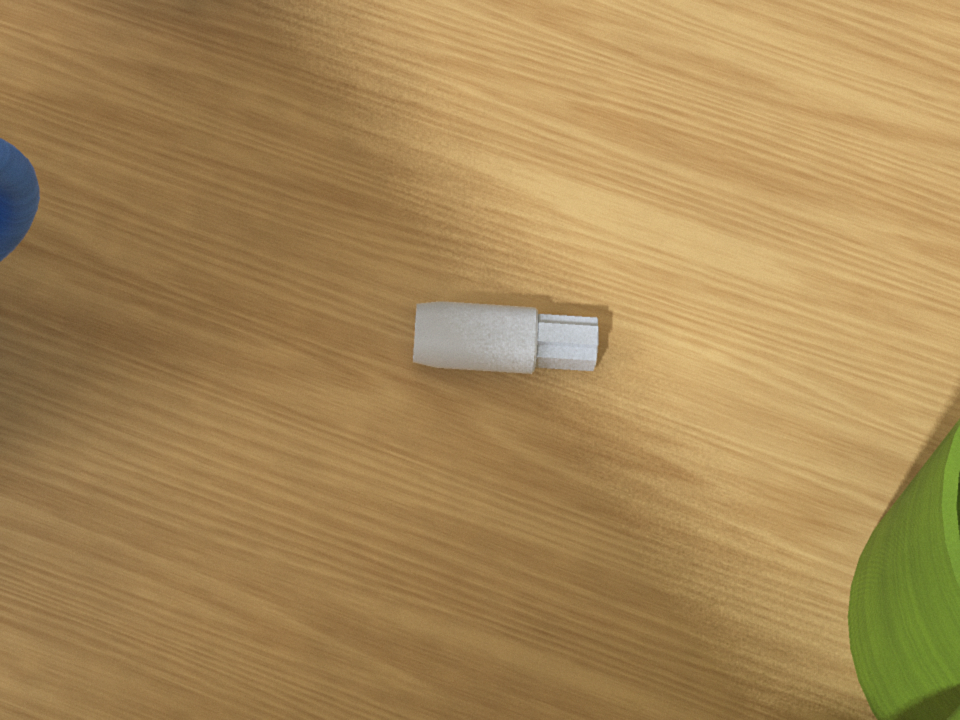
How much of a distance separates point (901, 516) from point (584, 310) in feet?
0.341

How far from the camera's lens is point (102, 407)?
48.5 centimetres

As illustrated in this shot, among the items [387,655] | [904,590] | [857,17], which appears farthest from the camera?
[857,17]

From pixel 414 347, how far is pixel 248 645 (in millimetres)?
82

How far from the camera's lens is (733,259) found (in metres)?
0.512

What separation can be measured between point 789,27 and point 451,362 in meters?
0.139

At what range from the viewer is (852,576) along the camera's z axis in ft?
1.574

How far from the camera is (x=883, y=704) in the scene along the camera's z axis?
45.8 cm

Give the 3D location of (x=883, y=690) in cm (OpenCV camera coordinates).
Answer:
(9.2, 7.5, 45.5)

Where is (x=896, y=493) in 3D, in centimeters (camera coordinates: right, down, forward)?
(10.2, 3.3, 48.9)

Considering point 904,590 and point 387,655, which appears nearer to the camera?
point 904,590

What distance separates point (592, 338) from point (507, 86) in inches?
3.18

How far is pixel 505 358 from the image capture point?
48.6 cm

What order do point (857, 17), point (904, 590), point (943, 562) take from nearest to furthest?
point (943, 562) → point (904, 590) → point (857, 17)

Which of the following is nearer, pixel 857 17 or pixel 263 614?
pixel 263 614

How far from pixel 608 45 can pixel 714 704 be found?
0.591 feet

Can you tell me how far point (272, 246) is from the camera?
505 millimetres

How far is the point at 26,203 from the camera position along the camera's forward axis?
1.491 ft

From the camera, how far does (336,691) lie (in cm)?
46.1

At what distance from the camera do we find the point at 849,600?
477 millimetres

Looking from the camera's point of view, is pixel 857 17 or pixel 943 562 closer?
pixel 943 562

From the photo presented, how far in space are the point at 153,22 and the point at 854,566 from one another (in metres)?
0.230

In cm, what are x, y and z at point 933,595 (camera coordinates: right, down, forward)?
(9.3, 4.8, 40.9)
